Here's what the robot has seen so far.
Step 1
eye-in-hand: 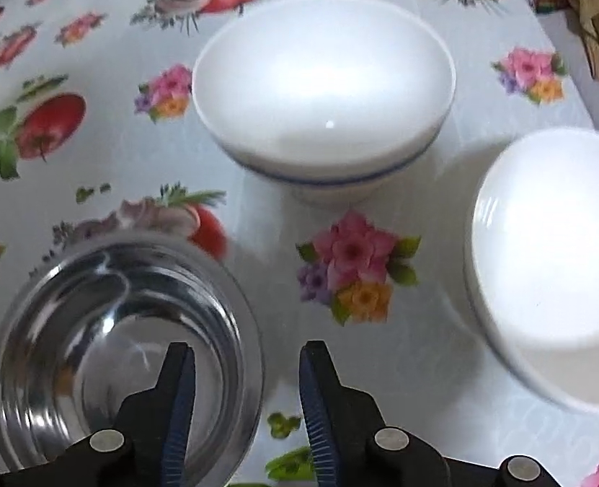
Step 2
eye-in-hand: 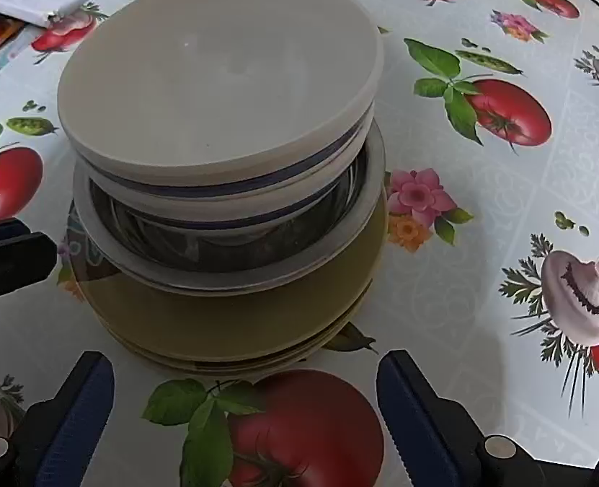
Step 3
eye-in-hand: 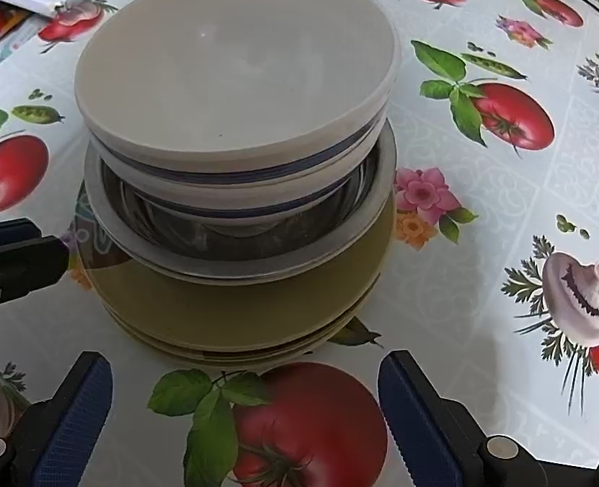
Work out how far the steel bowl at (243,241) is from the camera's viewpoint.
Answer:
0.152 meters, roughly.
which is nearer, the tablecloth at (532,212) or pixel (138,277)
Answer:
Pixel (138,277) is in front.
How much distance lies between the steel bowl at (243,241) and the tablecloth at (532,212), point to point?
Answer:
0.182 meters
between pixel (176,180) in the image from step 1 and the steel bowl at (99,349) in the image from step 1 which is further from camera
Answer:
Pixel (176,180) in the image from step 1, I'd say.
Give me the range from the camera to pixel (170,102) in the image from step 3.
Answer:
That's 0.137 meters.
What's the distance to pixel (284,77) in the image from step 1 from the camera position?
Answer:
Estimated at 0.207 meters.
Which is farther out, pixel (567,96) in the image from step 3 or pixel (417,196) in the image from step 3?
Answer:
Pixel (567,96) in the image from step 3, I'd say.
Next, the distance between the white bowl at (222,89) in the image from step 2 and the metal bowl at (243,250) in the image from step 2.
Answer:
About 0.060 meters.
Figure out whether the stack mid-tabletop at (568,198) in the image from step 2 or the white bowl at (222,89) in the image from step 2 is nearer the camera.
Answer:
The white bowl is closer.
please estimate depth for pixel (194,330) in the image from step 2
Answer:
Maybe 0.164 meters.
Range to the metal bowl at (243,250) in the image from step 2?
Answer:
The camera is 0.150 meters from the metal bowl at (243,250) in the image from step 2.
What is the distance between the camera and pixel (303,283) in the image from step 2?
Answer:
About 0.174 meters.
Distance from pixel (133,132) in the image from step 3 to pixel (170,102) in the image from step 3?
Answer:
Looks like 0.027 meters.
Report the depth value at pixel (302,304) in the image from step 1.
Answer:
Roughly 0.202 meters.
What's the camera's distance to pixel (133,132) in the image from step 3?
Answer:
It's roughly 0.115 meters from the lens.
